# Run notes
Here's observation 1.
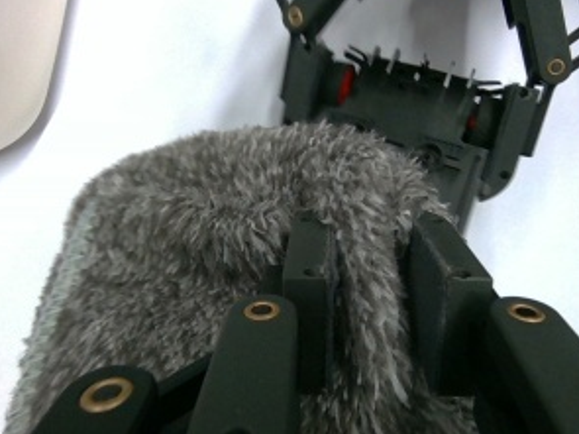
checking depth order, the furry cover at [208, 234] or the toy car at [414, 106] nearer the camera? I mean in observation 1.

the furry cover

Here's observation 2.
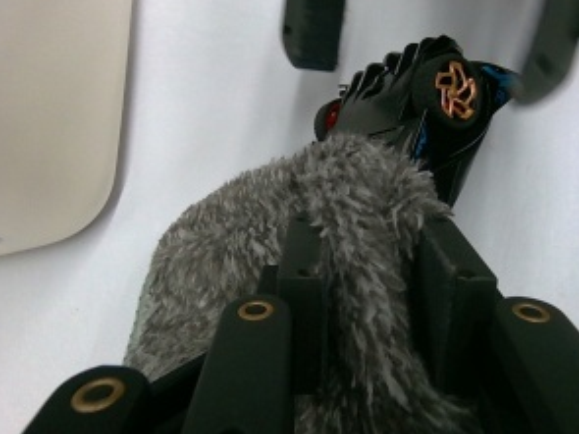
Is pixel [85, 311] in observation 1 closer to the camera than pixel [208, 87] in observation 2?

yes

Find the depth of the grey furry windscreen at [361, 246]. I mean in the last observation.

3.3 inches

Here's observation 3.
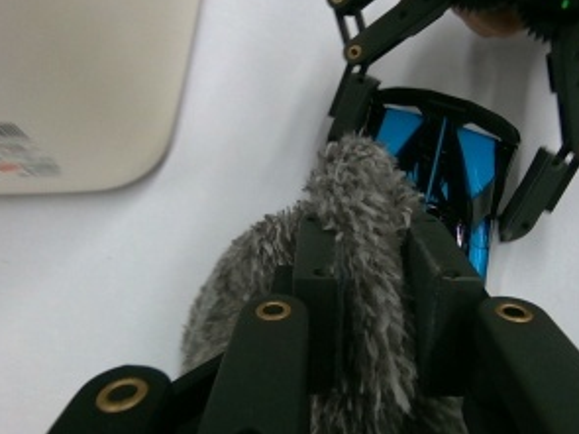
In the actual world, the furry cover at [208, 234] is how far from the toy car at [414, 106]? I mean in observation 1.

3.8 inches

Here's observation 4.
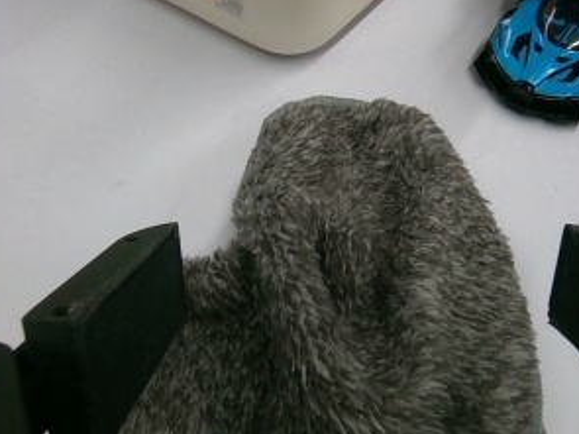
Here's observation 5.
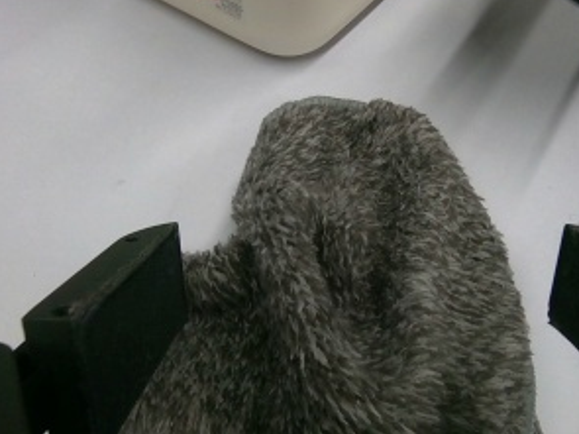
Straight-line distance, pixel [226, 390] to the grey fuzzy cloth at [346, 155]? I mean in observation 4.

4.2 inches

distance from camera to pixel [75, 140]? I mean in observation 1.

7.6 inches

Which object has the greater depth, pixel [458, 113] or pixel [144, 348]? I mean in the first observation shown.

pixel [458, 113]

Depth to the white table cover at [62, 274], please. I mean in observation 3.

8.0 inches

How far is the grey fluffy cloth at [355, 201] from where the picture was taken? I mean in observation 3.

4.2 inches

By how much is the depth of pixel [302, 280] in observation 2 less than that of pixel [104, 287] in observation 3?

4.9 inches

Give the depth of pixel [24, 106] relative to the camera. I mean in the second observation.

6.5 inches

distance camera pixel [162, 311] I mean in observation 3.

7.5 inches

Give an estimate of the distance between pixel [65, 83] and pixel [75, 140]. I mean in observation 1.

1.3 inches

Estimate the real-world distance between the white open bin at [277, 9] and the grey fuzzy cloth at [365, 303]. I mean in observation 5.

6.2 inches

